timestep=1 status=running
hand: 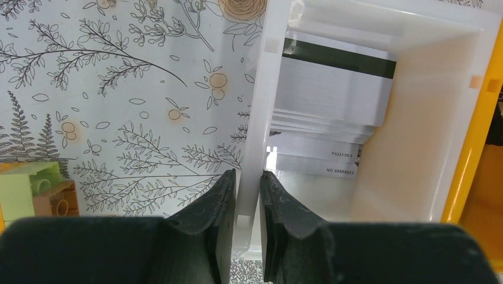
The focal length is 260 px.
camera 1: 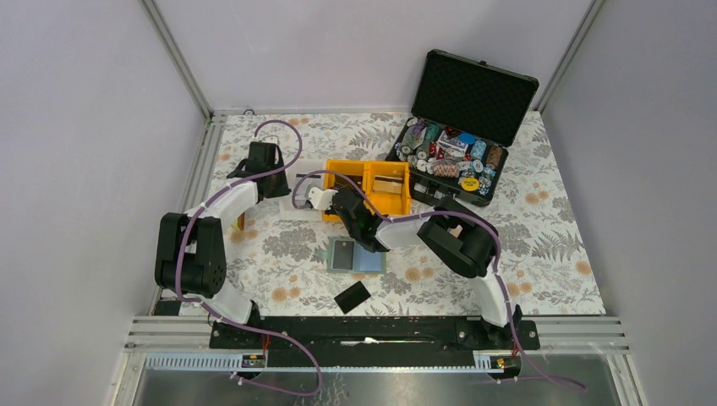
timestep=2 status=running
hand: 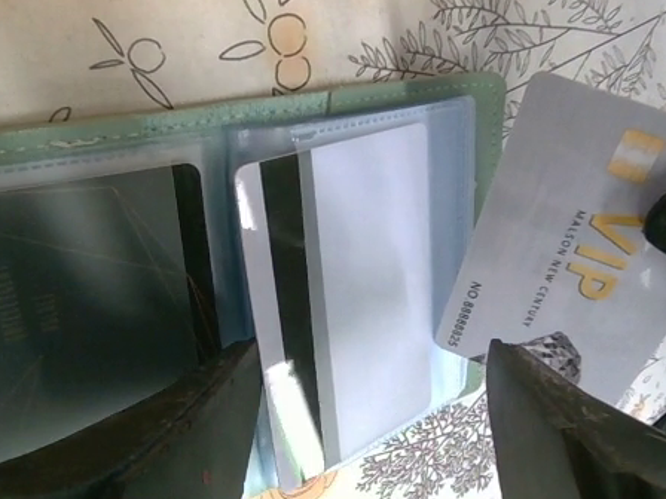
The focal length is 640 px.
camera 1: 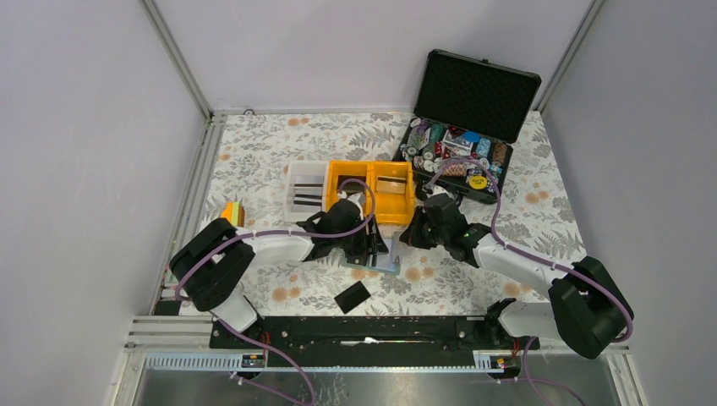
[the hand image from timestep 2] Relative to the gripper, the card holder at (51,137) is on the left.
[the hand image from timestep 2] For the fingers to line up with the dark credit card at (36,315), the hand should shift 0.07 m left.
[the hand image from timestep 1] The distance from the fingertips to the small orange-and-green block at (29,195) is 0.14 m.
